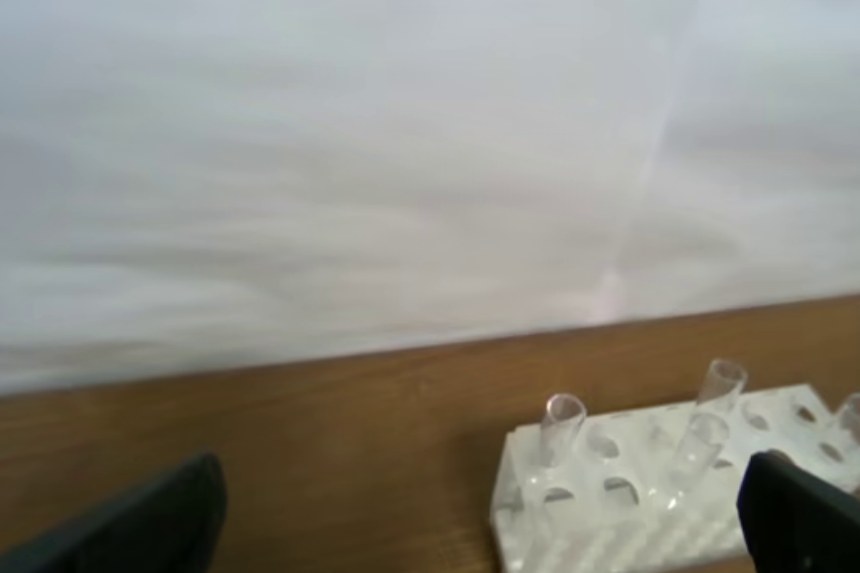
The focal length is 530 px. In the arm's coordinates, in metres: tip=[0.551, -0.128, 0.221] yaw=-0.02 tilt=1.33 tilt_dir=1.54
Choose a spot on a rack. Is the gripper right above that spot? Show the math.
Rack: pixel (686, 492)
Going straight down, the gripper lands: below the image
Error right in the image: about 0.105 m
Error up in the image: about 0.082 m
Image right, in the arm's axes = (cos(yaw), sin(yaw)) = (cos(-0.02), sin(-0.02)) = (1.000, -0.020)
Image up, in the arm's axes = (-sin(yaw), cos(yaw)) = (0.020, 1.000)
Move = error right * image right + error up * image up = 0.105 * (1.000, -0.020) + 0.082 * (0.020, 1.000) = (0.107, 0.080) m
Goal = tip + move = (0.551, -0.128) + (0.107, 0.080) = (0.658, -0.048) m
Length of the move = sqrt(0.107^2 + 0.080^2) = 0.134 m
Lined up (within 0.02 m)? 0.134 >= 0.02, so no
